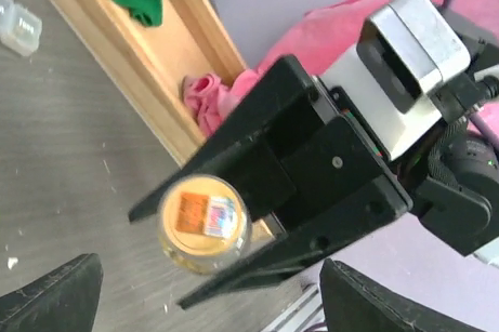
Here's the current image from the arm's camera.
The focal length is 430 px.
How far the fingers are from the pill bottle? 4.4cm
